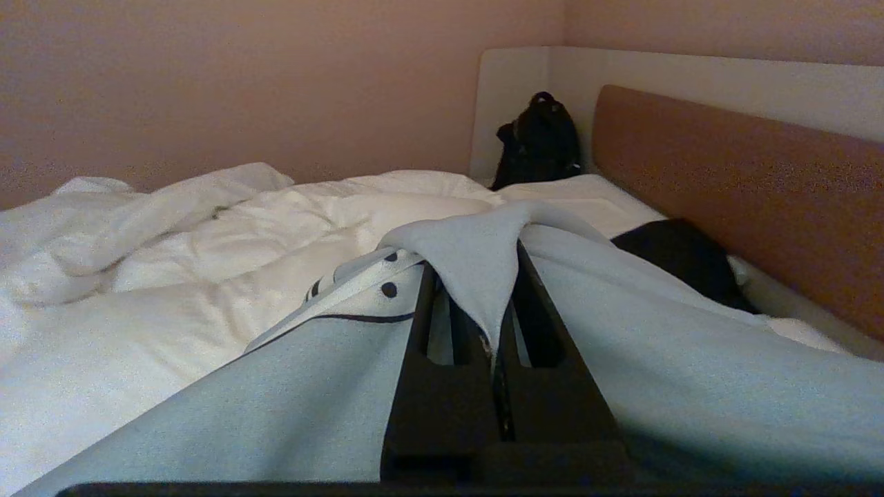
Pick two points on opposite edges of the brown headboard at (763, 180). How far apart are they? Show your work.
Physical span ≈ 30.0 cm
Opposite edges: (725, 246), (797, 125)
Span in pixels = √((797 − 725)² + (246 − 125)²) = 141 px
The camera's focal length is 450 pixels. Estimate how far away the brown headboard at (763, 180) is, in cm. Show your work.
Distance from the camera = focal length × physical span / span in pixels = 450 × 30.0 / 141 = 95.7 cm
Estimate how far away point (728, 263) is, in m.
1.082
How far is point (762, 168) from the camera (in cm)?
97.3
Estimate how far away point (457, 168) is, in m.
2.274
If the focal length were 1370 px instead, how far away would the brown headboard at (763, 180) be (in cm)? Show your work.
Distance from the camera = focal length × physical span / span in pixels = 1370 × 30.0 / 141 = 291.5 cm
